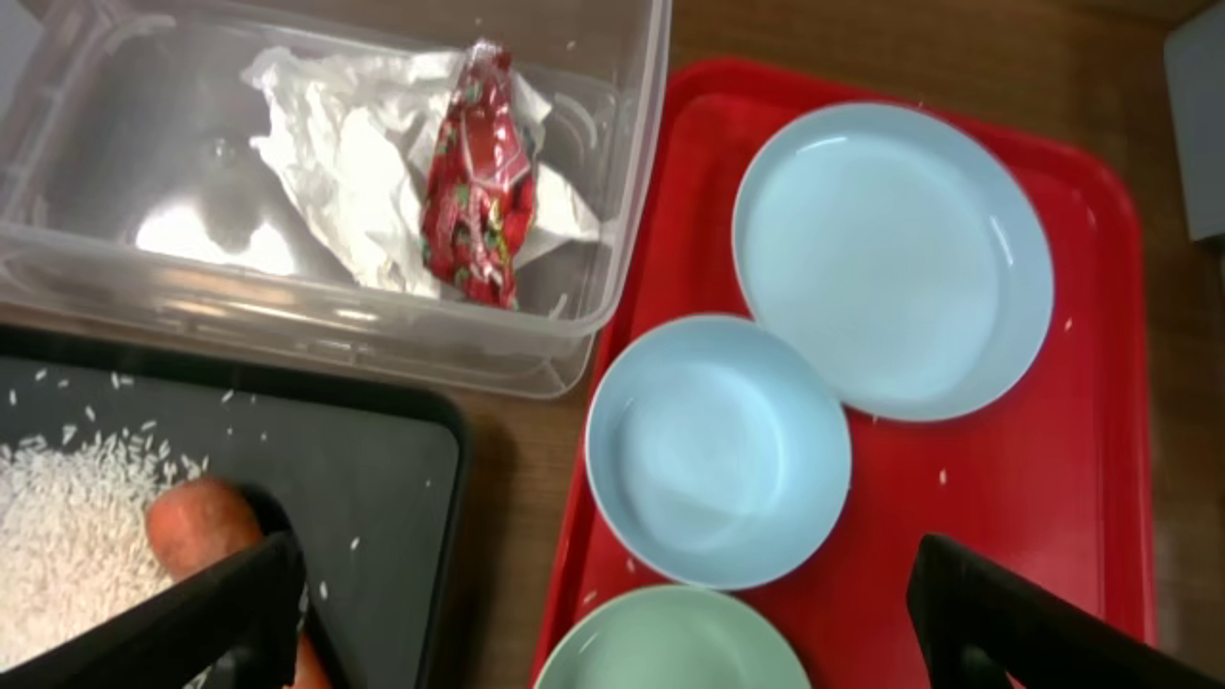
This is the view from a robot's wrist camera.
Question: Which direction, left or right in the image, do you nudge the red wrapper at (479, 182) to move it farther from the orange carrot at (201, 527)?
Answer: Right

Question: Trimming the picture strip by strip from its top, does the orange carrot at (201, 527) survive longer than the red wrapper at (479, 182)?
Answer: Yes

Question: To slide the orange carrot at (201, 527) toward the centre of the photo, which side of it should I push, right or left?
Answer: Left

